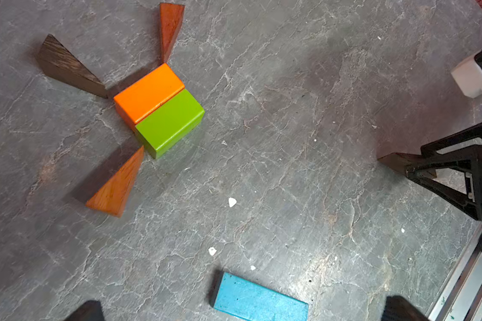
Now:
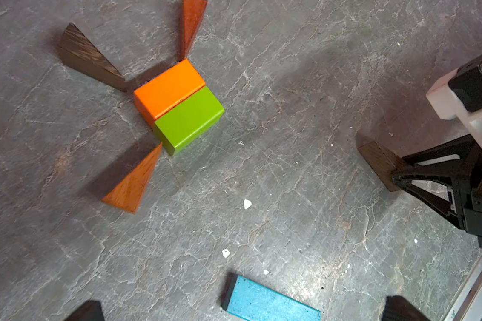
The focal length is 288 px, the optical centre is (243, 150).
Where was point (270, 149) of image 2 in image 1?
[253, 148]
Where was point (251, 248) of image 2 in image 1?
[238, 245]
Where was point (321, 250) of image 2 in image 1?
[307, 244]
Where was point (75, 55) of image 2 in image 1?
[54, 66]
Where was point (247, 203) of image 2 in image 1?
[232, 201]
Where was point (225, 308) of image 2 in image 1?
[213, 305]
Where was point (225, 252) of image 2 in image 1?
[212, 250]
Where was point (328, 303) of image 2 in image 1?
[316, 296]
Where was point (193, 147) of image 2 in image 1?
[176, 149]
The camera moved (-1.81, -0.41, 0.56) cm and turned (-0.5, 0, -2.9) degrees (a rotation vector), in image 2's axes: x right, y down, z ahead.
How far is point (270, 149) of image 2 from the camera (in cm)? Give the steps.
In image 1: (253, 148)
Lens distortion: small
Corrected for the turn = (253, 148) rotated by (0.5, 0, 2.9) degrees = (253, 146)
Disparity in x = 253 - 270 = -17 px
Pixels from centre = 253 - 243 = 10 px
Depth = (focal length × move right - pixels from centre × move ahead) / disparity = (288 × (-1.81) - 10 × 0.56) / (-17) = (-521.28 - 5.6) / (-17) = -526.88 / (-17) = 31.0 cm
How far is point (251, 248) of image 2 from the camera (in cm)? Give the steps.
In image 1: (238, 245)
Lens distortion: small, but non-square pixels can throw off triangulation
Estimated depth ≈ 27.9 cm
